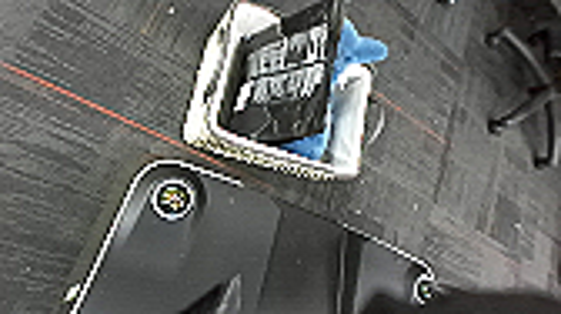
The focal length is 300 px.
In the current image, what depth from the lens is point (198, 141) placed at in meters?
0.65

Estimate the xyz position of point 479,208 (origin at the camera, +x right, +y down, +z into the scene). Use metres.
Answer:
(0.845, 0.181, 1.241)

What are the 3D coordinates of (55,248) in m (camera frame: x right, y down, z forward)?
(-0.423, 0.159, 0.567)

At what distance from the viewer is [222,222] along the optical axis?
45.2cm

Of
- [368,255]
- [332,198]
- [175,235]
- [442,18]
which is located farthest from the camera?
[442,18]

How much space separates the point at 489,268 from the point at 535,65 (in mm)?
932

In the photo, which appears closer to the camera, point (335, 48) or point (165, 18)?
point (335, 48)

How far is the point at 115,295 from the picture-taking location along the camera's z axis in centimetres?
36.5

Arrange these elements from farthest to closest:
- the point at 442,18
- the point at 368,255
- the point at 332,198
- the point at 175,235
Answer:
the point at 442,18
the point at 332,198
the point at 368,255
the point at 175,235

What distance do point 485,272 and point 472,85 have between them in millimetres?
794

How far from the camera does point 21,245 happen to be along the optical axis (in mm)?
544

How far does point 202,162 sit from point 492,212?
4.157ft

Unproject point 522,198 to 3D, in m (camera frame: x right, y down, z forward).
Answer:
(1.174, 0.159, 1.417)

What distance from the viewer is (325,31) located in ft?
1.71

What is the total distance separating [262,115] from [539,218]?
5.435 feet

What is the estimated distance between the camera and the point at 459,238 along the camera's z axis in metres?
1.16

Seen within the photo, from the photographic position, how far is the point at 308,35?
0.55m

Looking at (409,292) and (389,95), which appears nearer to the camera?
(409,292)

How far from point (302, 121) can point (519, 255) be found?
1459mm

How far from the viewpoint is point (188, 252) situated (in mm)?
418

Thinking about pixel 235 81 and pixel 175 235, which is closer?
pixel 175 235

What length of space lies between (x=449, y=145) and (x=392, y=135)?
320mm

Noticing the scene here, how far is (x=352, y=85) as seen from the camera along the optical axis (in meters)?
0.79
